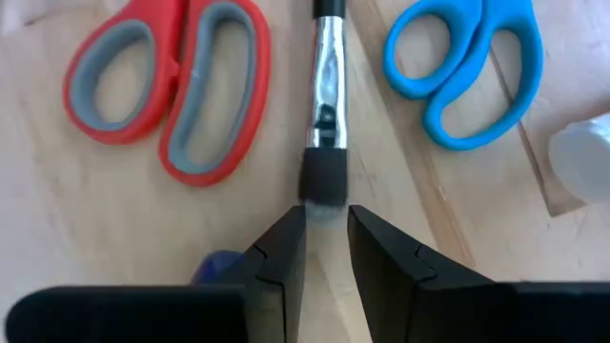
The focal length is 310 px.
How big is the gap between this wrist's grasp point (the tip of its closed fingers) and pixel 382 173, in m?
0.027

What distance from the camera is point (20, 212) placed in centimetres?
12.2

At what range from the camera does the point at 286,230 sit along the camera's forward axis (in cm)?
8.4

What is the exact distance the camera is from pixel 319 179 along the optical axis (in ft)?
0.358

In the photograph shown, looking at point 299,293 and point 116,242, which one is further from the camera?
point 116,242

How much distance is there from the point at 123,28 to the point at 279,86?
0.200 ft

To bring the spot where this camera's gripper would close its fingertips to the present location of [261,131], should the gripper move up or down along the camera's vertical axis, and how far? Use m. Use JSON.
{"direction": "up", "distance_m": 0.033}

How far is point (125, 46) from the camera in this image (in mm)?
117

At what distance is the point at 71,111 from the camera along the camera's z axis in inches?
4.46

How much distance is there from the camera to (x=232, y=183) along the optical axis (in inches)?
4.69

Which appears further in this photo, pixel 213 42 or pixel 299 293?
pixel 213 42

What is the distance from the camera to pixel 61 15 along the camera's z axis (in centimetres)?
12.0

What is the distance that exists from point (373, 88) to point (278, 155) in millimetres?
44

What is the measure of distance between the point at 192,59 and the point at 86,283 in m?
0.097

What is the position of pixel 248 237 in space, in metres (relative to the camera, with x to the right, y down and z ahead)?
(-0.021, 0.026, 0.120)

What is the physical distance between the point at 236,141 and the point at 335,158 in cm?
3.6

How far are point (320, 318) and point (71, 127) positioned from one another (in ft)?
0.403

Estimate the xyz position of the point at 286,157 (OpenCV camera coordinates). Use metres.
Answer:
(-0.006, -0.005, 0.119)

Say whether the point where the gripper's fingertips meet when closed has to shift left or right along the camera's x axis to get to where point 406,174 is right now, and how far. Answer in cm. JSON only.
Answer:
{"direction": "right", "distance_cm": 2.9}

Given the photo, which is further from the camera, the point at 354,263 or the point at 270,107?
the point at 270,107

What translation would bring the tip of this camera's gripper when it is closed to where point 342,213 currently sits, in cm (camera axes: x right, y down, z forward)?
(0.4, -0.2, 0.8)

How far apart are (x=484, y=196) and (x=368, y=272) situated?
64 millimetres

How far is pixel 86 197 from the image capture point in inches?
4.77

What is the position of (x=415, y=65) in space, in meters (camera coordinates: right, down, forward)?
(0.042, -0.039, 0.116)

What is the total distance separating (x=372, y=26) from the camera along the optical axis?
117 mm
